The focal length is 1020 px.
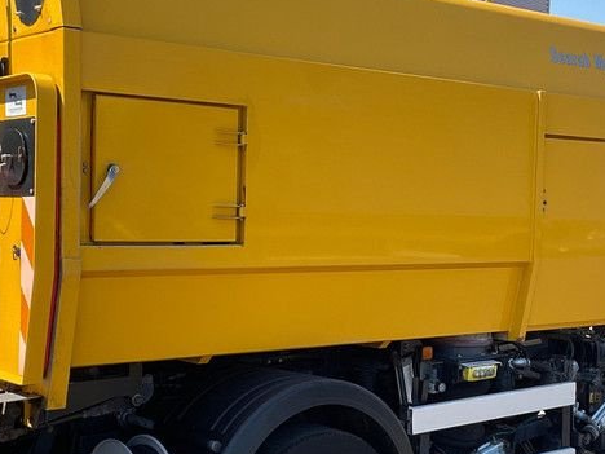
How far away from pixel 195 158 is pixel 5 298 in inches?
33.3

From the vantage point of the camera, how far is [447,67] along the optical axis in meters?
4.64

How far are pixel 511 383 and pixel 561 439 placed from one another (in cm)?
48

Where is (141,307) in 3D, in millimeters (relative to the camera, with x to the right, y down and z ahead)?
(-584, 293, 3734)

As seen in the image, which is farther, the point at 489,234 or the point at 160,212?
the point at 489,234

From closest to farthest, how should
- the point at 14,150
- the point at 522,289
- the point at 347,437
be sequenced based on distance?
the point at 14,150 < the point at 347,437 < the point at 522,289

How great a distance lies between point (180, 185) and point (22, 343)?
2.57ft

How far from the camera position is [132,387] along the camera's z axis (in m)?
3.92

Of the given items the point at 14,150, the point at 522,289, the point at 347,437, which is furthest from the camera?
the point at 522,289

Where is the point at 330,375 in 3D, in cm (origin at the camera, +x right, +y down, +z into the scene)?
(13, 69, 469)

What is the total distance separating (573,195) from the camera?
16.9 ft

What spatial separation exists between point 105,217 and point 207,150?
48cm

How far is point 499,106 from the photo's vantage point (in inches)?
188

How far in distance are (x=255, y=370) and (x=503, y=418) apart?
4.92 ft

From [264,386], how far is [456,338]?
124 cm

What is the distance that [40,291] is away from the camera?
3455 millimetres

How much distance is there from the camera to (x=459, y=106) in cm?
462

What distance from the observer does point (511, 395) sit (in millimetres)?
5001

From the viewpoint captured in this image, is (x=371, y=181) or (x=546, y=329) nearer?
(x=371, y=181)

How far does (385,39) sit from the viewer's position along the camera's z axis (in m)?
4.43

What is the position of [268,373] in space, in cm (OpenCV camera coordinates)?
(-14, 61, 424)

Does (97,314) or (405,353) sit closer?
(97,314)

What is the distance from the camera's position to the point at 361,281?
14.3 feet
